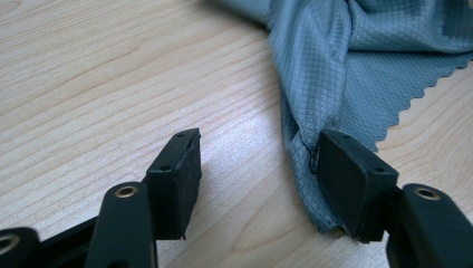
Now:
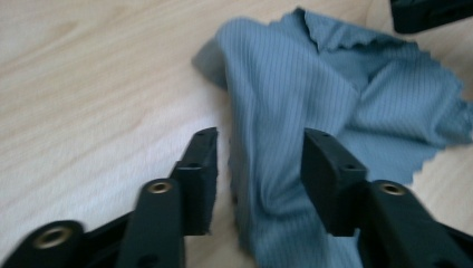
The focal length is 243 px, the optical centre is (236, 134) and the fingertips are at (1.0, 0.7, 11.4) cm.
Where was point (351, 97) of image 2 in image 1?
[348, 11]
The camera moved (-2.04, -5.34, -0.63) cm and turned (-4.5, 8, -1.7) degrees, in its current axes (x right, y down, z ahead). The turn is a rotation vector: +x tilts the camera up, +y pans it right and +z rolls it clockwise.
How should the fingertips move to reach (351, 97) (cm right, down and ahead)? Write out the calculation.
Same point in image 1: (348, 11)
Lens distortion: small
Corrected for the turn = (348, 11) rotated by (4.5, -8, 1.7) degrees = (317, -4)
Disparity in y = -4 − 97 = -101 px
Pixels from centre = -4 − 134 = -138 px
Depth = (focal length × move down − pixels from centre × move ahead) / disparity = (243 × (-5.34) − (-138) × (-0.63)) / (-101) = (-1297.62 − 86.94) / (-101) = -1384.56 / (-101) = 13.7 cm
Right of the camera = (x − centre x) × depth / focal length = (351 − 236) × 13.7 / 243 = 6.5 cm
Down from the camera = (y − centre y) × depth / focal length = (97 − 134) × 13.7 / 243 = -2.1 cm
Offset = (right, down, depth) − fingertips = (6.5, -2.1, 13.7) − (1.0, 0.7, 11.4) = (5.5, -2.8, 2.3) cm
Would the fingertips close on that exact spot? no
